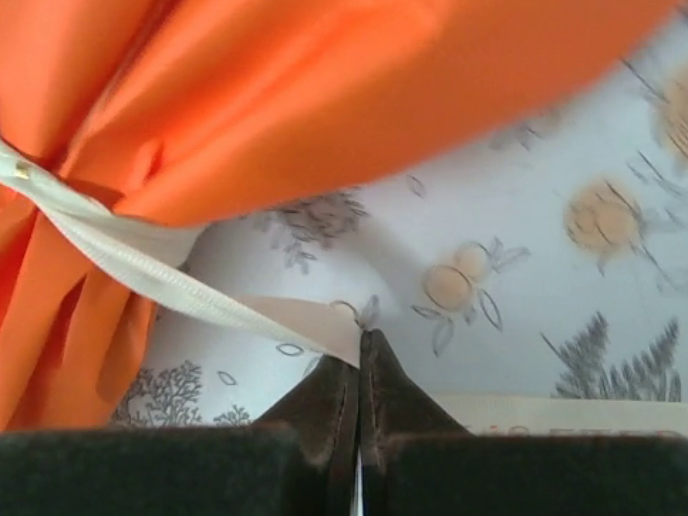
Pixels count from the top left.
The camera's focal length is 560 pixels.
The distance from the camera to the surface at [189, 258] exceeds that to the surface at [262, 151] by 0.043 m.
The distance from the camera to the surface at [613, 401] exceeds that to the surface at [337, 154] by 0.025 m.
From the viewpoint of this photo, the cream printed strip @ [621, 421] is 0.144 m away.
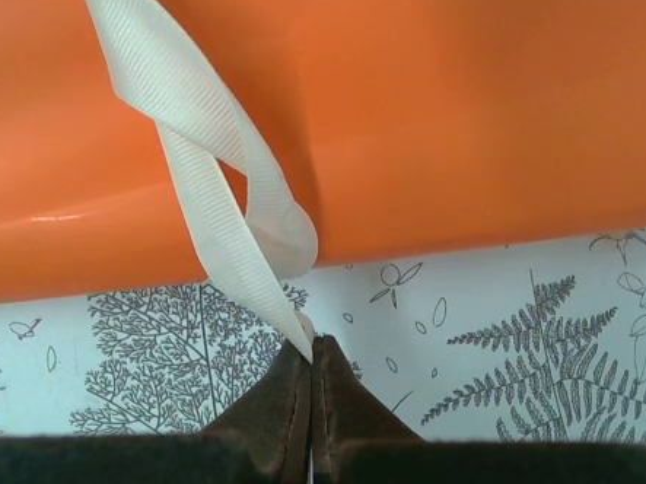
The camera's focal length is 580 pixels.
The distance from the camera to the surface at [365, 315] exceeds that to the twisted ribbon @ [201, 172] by 0.057 m.
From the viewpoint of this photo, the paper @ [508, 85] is 0.147 m away.
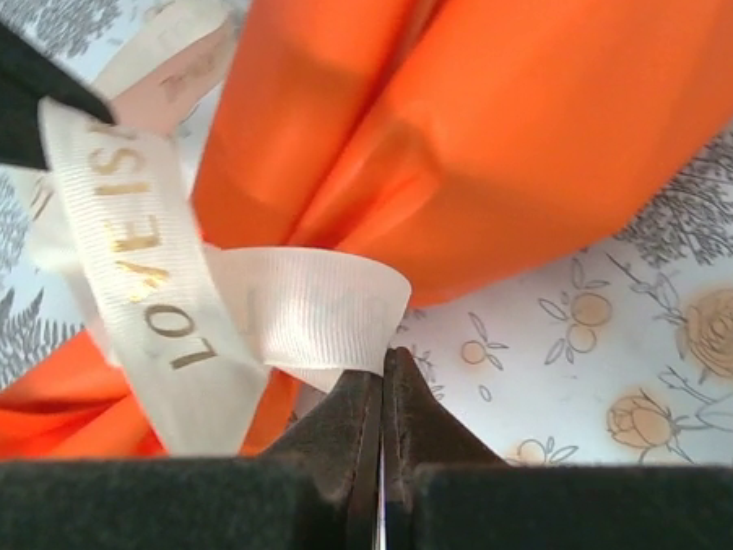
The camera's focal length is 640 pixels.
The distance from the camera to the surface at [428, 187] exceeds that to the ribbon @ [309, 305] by 0.045 m.
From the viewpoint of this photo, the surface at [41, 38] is 0.343 m away.
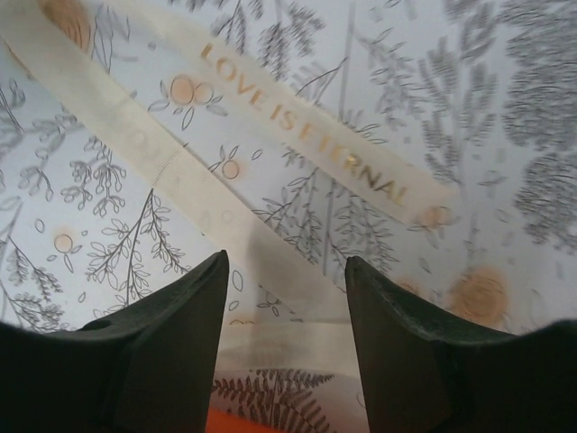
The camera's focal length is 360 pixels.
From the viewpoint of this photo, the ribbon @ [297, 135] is 0.168 m away.
